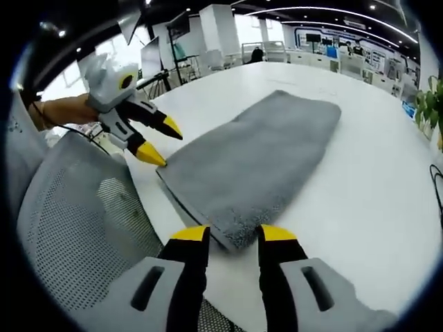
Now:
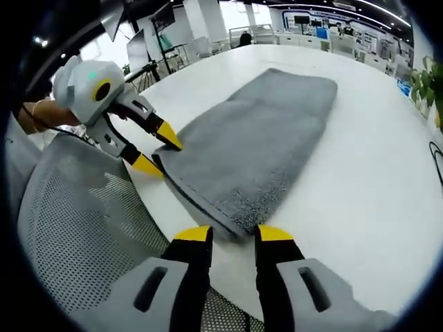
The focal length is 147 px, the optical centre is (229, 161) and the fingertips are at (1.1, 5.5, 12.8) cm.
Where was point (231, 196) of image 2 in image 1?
[226, 213]
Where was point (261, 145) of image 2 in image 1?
[261, 169]
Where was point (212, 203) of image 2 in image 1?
[208, 218]
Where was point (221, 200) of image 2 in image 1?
[216, 216]
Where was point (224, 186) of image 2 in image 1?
[220, 204]
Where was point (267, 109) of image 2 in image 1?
[270, 132]
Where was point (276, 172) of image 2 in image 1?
[270, 195]
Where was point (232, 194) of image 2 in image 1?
[226, 212]
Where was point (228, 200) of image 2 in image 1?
[222, 216]
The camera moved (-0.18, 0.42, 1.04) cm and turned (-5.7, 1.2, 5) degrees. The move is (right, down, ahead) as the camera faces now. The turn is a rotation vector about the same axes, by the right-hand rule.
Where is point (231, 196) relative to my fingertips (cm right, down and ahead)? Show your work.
In image 1: (226, 213)
Lens distortion: small
Without the rotation = (226, 213) rotated by (5.7, -1.2, -5) degrees = (227, 197)
Disparity in x = 227 - 231 = -4 px, too small to triangulate
Depth ≈ 13.9 cm
Right of the camera ≈ 0.3 cm
Down from the camera ≈ 3.5 cm
From the fingertips = (right, down, depth) - fingertips = (0.3, 3.5, 13.9) - (1.1, 5.5, 12.8) = (-0.8, -2.0, 1.1) cm
Would closing now pinch that exact spot? no
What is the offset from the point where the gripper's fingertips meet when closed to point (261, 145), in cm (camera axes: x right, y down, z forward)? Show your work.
In image 1: (261, 169)
Lens distortion: small
Without the rotation = (261, 169) rotated by (5.7, -1.2, -5) degrees = (258, 152)
Disparity in y = 152 - 145 = 7 px, too small to triangulate
Depth ≈ 17.5 cm
Right of the camera ≈ 4.0 cm
Down from the camera ≈ -1.9 cm
From the fingertips = (right, down, depth) - fingertips = (4.0, -1.9, 17.5) - (1.1, 5.5, 12.8) = (2.9, -7.4, 4.7) cm
Would closing now pinch that exact spot? no
